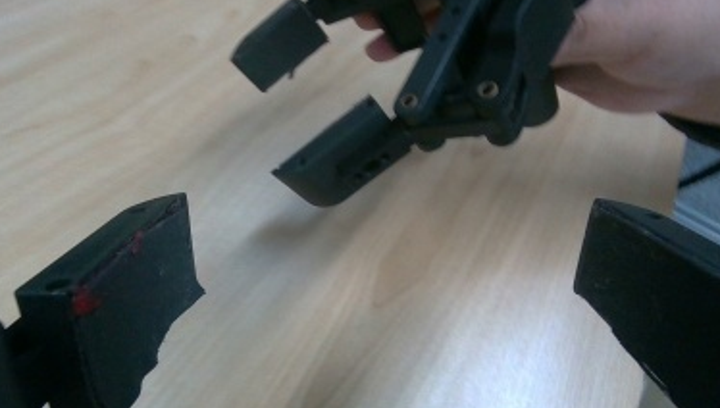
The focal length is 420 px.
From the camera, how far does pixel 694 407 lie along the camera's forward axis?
0.068 meters

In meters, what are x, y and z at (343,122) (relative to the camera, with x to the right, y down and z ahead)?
(-0.005, -0.024, 0.125)

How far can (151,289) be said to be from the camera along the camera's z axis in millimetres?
77

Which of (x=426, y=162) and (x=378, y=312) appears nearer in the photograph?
(x=378, y=312)

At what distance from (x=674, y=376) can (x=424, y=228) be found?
17.0 cm

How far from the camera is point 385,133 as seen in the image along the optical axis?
0.126 meters

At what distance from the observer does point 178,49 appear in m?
0.299

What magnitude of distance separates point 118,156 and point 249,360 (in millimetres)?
142

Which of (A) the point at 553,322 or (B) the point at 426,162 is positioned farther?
(B) the point at 426,162

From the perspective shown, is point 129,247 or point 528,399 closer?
point 129,247

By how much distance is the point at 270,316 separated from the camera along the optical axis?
19.5 cm

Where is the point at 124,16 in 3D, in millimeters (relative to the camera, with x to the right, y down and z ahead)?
(-181, -144, 311)

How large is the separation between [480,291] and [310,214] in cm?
10.0

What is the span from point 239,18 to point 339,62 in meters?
0.093

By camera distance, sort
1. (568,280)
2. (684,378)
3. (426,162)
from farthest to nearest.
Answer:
(426,162), (568,280), (684,378)

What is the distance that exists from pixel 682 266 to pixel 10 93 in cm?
33.4

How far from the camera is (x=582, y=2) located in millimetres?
133

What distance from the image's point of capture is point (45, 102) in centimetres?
25.0

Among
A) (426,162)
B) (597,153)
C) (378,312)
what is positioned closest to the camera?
(378,312)

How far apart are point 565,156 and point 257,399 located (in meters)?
0.250

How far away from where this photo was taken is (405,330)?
0.203 meters

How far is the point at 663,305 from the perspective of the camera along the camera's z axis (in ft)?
0.239

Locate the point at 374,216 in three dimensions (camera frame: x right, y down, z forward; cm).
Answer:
(0.8, 0.7, 23.9)
